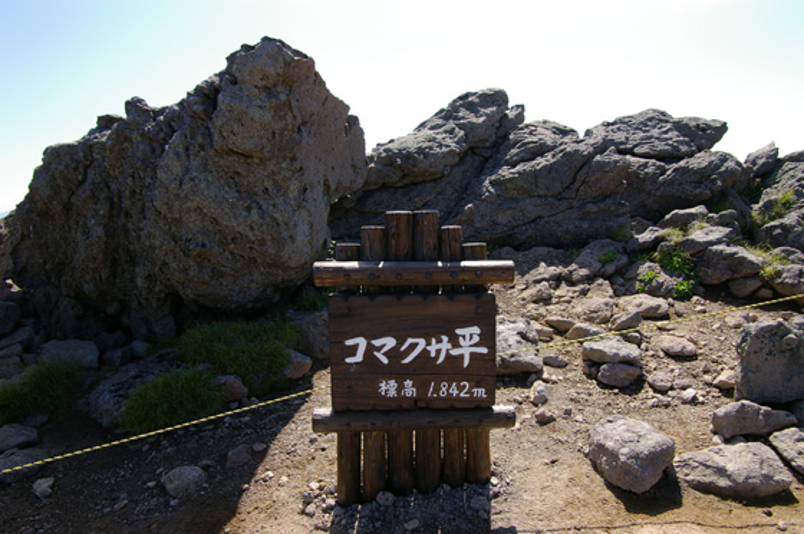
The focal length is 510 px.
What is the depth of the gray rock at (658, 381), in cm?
555.9
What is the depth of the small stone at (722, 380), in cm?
539.5
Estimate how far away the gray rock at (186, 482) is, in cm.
455.9
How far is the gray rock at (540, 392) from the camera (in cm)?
552.0
